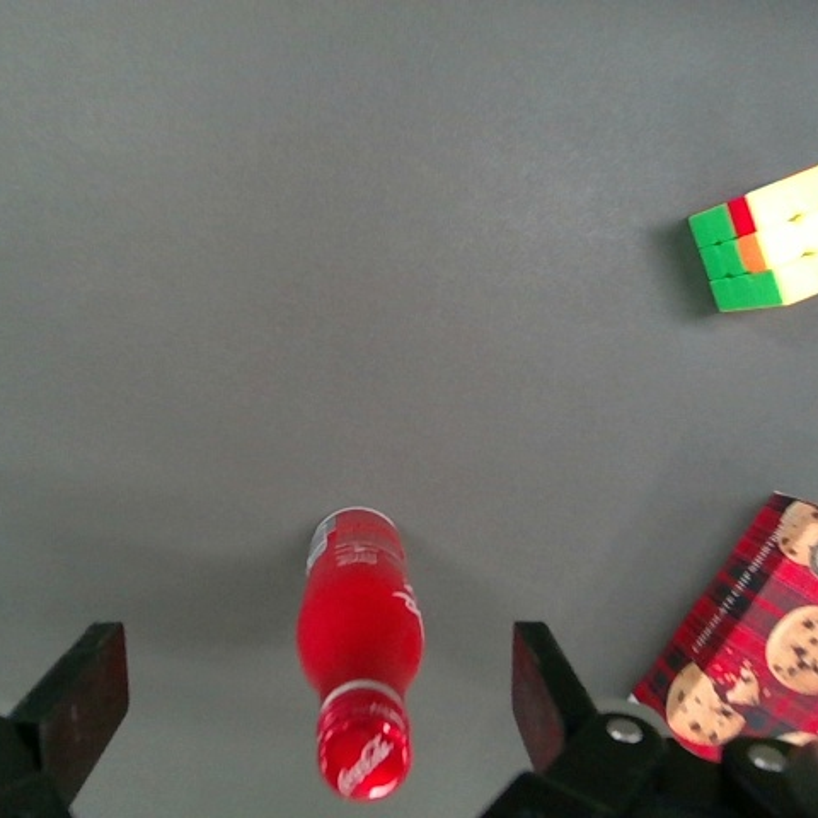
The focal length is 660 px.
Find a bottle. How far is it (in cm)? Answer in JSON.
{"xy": [358, 622], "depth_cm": 24.8}
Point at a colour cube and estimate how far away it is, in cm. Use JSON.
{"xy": [806, 234], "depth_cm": 30.4}
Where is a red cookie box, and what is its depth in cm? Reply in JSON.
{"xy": [779, 655], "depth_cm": 34.5}
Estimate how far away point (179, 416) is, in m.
0.365
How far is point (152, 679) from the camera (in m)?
0.381
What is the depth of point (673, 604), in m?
0.380
